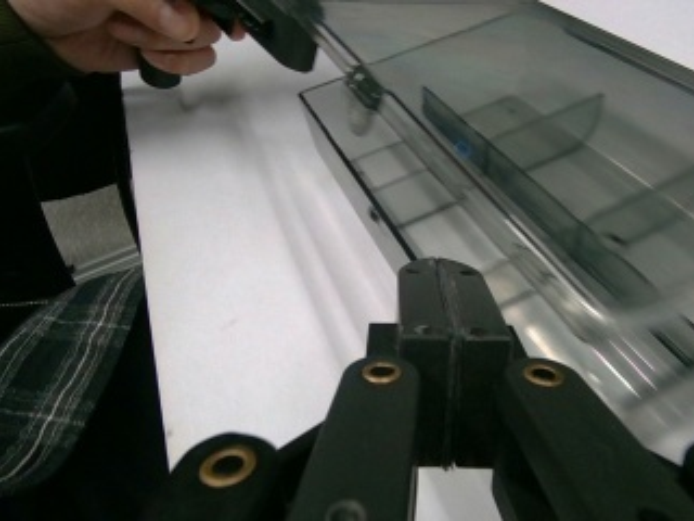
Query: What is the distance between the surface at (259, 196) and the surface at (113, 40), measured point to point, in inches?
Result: 5in or so.
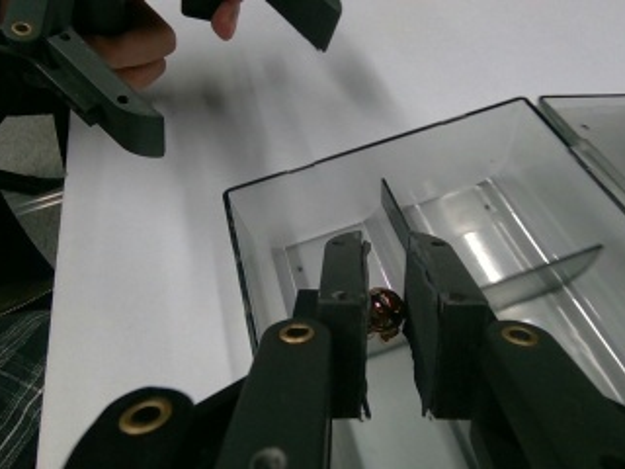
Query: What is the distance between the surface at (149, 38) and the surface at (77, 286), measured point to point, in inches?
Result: 5in or so.
